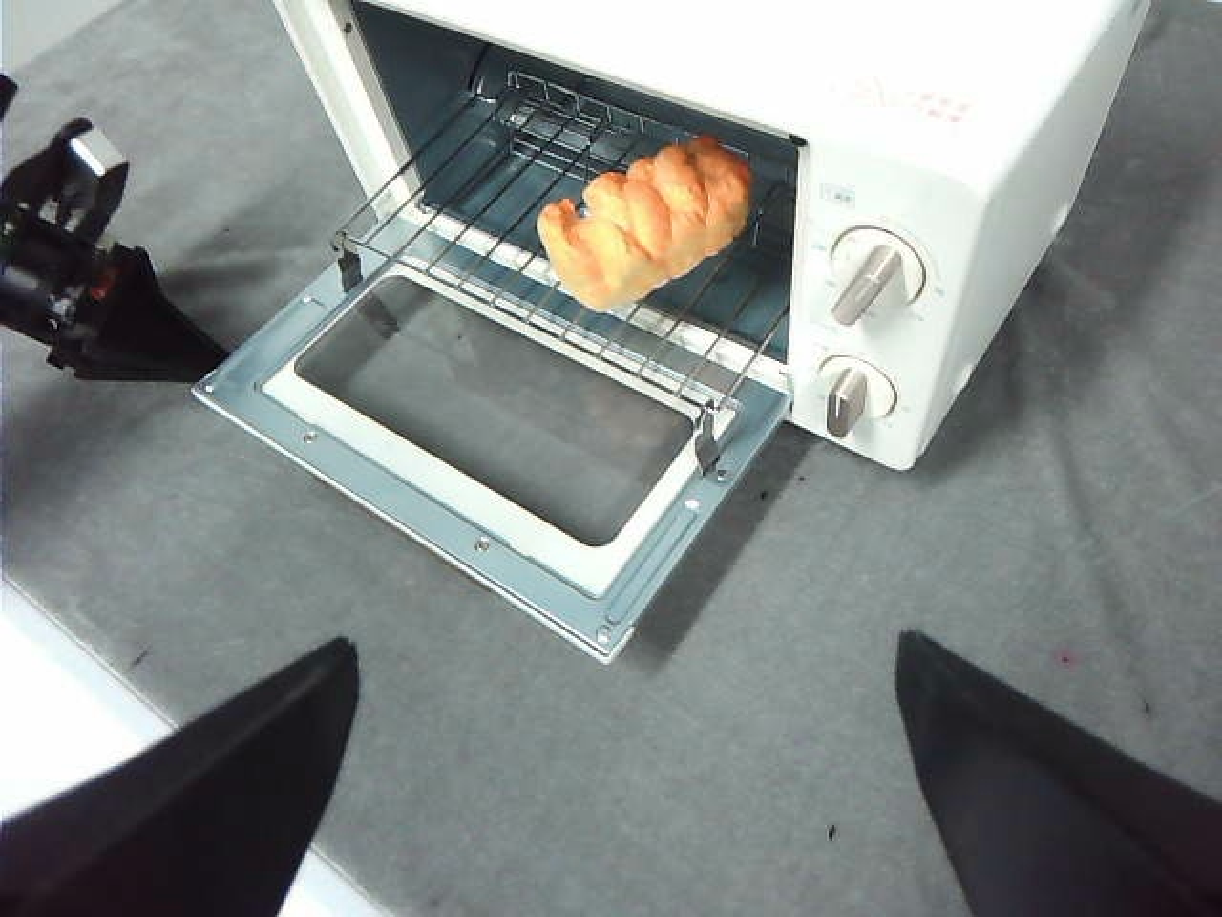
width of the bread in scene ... 0.054 meters
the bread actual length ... 0.106 meters
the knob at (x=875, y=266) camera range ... 0.310 meters
